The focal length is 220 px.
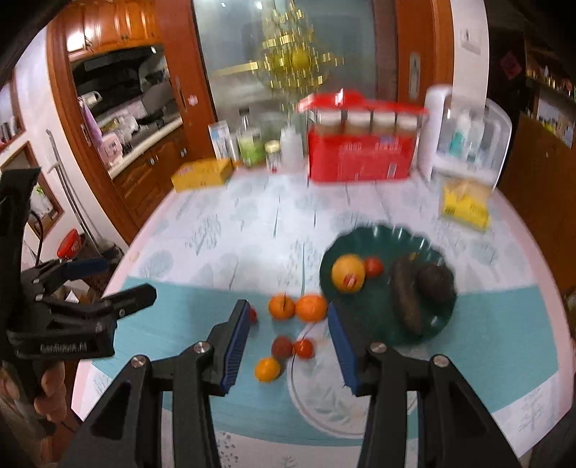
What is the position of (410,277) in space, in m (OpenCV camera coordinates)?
(0.189, 0.047, 0.303)

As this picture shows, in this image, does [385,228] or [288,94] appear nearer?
[385,228]

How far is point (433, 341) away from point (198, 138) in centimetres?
88.2

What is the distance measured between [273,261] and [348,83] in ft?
1.91

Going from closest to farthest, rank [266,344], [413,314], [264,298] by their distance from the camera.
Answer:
[413,314] < [266,344] < [264,298]

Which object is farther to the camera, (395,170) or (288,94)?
(288,94)

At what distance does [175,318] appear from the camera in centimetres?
33.6

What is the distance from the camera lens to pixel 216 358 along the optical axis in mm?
73

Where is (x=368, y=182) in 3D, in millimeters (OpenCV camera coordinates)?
(215, -176, 551)

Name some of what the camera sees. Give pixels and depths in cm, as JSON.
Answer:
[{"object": "shiny red box", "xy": [360, 158], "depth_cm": 48.6}, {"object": "glossy dark green plastic plate", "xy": [374, 238], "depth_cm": 39.7}]

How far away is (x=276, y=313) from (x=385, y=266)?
205 mm

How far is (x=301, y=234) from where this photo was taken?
0.45 m

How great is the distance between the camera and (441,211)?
0.42 metres

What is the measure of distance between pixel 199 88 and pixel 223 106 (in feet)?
0.35

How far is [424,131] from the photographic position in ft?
1.51

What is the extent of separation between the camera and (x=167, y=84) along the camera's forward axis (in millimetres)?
1453

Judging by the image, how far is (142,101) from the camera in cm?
153.2

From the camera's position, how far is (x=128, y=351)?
0.29m
